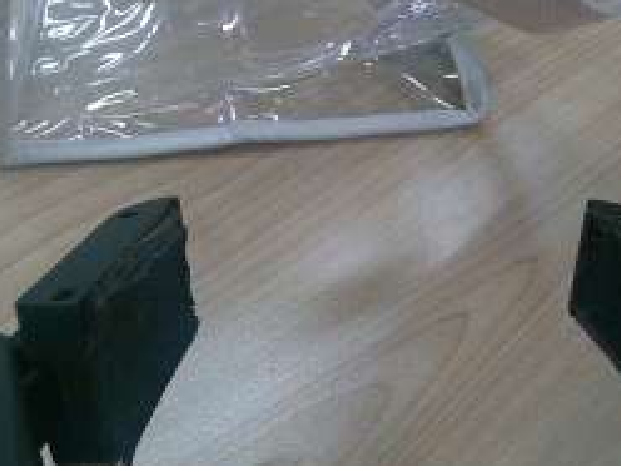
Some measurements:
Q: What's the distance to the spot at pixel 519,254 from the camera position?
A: 8.0 inches
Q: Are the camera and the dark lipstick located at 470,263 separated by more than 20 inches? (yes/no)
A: I don't see the dark lipstick anywhere in the frame.
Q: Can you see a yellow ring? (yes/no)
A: no
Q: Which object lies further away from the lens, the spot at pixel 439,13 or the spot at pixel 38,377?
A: the spot at pixel 439,13
